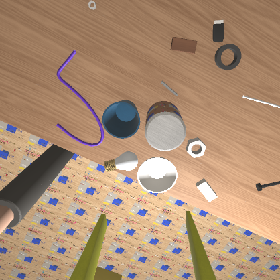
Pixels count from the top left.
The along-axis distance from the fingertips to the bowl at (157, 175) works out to 36.3 cm.
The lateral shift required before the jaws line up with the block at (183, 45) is 6.4 cm to the right.
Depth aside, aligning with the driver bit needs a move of 3.8 cm to the right and 3.4 cm up.
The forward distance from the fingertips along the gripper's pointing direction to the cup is 36.6 cm.
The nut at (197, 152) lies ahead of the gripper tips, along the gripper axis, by 35.7 cm.
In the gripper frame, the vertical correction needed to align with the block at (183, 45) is 11.7 cm up.
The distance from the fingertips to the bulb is 35.6 cm.
